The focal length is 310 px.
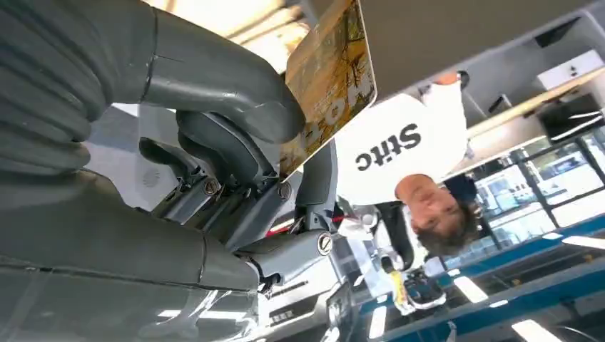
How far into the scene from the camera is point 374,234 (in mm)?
1876

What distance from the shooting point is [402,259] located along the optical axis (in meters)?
1.849

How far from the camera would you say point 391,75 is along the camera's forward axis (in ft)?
1.025

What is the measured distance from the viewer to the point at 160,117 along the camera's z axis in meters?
1.550

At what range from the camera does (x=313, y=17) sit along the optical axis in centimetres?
49.8

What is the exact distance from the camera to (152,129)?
150.3cm
